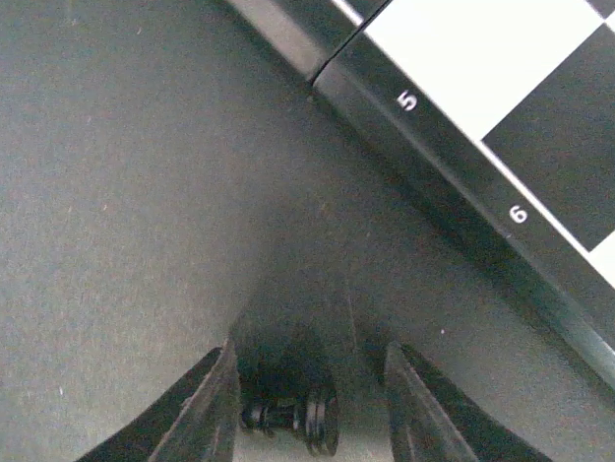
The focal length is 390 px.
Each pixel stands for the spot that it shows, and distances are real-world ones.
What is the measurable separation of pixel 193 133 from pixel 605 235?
9.2cm

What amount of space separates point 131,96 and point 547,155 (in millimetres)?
94

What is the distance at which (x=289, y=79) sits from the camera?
9.2 cm

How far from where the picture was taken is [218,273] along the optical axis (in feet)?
0.316

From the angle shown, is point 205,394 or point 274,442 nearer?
point 205,394

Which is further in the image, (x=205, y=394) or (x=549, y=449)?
(x=549, y=449)

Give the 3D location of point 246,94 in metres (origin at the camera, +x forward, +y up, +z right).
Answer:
(0.093, 0.033, -0.015)

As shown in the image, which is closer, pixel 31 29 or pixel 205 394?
pixel 205 394

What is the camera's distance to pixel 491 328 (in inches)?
3.72

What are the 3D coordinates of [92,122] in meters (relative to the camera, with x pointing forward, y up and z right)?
(0.095, 0.027, -0.054)

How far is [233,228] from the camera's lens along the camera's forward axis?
9.5 centimetres

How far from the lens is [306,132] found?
0.093 m

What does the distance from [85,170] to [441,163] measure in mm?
85

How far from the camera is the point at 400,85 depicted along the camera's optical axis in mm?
76

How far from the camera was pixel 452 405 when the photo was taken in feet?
0.205

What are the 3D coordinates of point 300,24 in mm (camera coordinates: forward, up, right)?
(76, 41, -1)

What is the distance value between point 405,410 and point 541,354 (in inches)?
2.11

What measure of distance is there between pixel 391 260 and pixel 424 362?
2.5 cm

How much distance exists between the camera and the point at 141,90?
93mm

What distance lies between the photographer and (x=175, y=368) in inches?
3.88

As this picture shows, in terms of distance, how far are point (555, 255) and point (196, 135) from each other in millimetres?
84
